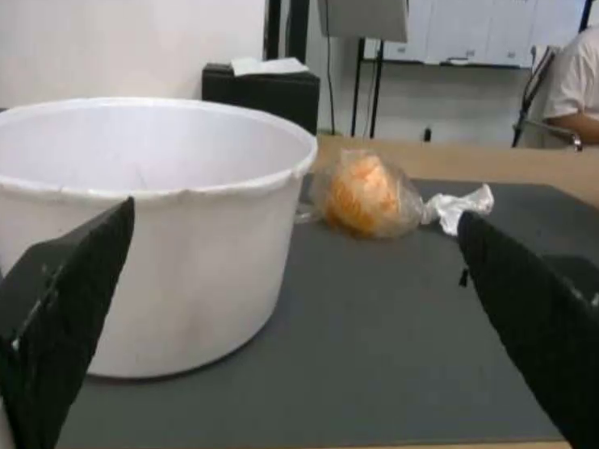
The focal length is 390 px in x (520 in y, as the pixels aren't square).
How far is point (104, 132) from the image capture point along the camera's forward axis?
0.334 metres

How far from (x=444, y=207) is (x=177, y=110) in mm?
286

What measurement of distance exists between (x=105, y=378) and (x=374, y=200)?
26.7 centimetres

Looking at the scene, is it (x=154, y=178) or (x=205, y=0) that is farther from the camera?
(x=205, y=0)

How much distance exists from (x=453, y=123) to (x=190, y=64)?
282.6cm

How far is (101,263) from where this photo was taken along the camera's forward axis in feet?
0.315

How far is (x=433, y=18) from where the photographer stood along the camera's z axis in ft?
9.130

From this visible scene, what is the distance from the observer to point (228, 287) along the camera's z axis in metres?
0.211

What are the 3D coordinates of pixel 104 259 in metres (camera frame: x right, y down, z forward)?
(-0.051, 0.007, 0.098)

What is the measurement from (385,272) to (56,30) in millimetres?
725

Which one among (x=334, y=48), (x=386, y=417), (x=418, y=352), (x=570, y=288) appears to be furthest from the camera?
(x=334, y=48)

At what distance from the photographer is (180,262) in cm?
18.7

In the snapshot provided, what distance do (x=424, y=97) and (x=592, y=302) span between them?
321.6 centimetres

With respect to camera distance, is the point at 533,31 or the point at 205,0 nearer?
the point at 205,0

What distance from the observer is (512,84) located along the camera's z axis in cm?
315.7

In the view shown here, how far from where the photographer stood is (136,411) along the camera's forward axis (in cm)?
19.6

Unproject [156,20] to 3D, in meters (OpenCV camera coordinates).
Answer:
(-0.277, -0.297, 0.731)

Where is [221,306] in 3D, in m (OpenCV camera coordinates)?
(-0.043, 0.034, 0.214)

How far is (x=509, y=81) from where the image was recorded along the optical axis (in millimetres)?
3150

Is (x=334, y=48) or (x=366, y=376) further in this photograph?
(x=334, y=48)

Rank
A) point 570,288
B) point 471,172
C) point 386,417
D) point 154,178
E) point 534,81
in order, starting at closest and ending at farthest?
point 570,288 → point 386,417 → point 154,178 → point 471,172 → point 534,81

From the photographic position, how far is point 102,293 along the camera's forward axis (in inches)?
3.79

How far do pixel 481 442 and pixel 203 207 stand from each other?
0.170 m
